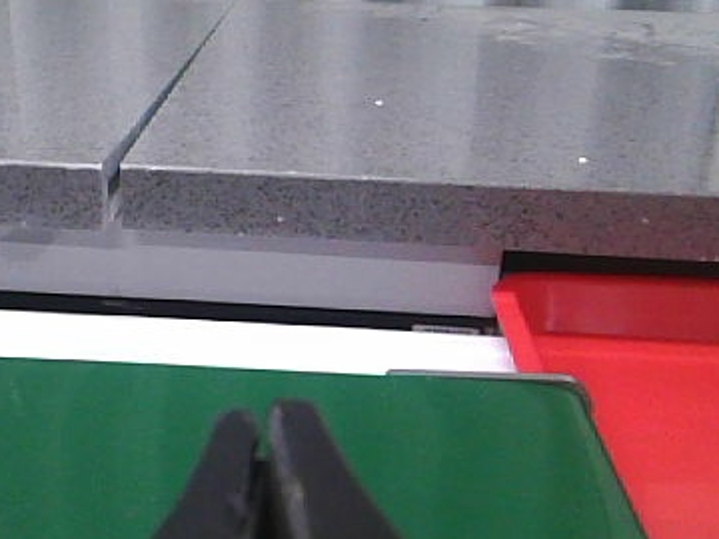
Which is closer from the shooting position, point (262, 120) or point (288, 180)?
point (288, 180)

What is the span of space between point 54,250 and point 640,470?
0.33 meters

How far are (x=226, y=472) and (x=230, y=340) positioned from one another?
1.520 feet

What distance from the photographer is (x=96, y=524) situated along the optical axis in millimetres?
301

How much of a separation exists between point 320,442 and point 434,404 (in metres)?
0.28

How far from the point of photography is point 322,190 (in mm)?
534

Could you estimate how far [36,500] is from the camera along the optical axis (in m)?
0.31

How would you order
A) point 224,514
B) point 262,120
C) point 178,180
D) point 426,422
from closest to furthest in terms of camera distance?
point 224,514, point 426,422, point 178,180, point 262,120

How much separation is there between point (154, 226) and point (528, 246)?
0.675ft

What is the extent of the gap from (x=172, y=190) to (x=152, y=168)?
0.053 feet

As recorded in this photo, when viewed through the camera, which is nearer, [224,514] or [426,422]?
[224,514]

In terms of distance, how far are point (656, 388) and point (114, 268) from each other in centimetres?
30.4

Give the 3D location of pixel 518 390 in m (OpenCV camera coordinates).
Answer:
(0.061, 0.046, 0.392)

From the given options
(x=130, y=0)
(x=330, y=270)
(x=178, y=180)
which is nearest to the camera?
(x=178, y=180)

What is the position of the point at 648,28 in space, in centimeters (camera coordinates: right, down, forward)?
(28.1, -23.7, 99.1)

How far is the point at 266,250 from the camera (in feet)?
1.84

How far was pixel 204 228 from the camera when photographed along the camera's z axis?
1.780ft

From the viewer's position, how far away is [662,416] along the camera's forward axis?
51.3cm

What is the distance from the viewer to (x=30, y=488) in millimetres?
314

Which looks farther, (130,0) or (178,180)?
(130,0)

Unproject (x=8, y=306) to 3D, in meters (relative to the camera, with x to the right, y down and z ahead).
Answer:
(-0.210, 0.023, 0.575)

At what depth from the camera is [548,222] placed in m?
0.54

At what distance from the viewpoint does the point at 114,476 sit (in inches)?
12.72
